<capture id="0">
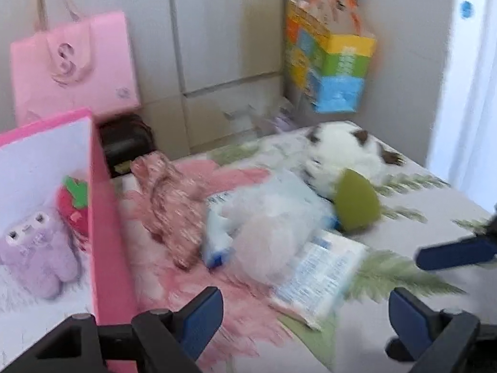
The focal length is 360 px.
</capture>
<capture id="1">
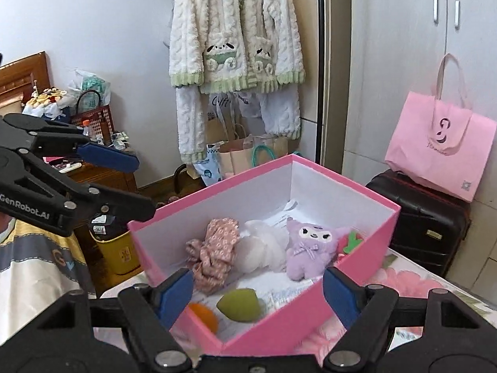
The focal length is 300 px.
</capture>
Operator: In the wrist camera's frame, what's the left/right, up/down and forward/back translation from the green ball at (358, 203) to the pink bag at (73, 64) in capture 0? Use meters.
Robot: left: 0.581, up: 0.333, forward: 0.360
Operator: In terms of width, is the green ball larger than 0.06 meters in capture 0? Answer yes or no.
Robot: no
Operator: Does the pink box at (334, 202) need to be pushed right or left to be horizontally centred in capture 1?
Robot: left
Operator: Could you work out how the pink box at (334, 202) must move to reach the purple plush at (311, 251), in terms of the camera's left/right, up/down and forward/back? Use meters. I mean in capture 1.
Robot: left: 0.046, down: 0.068, back: 0.047
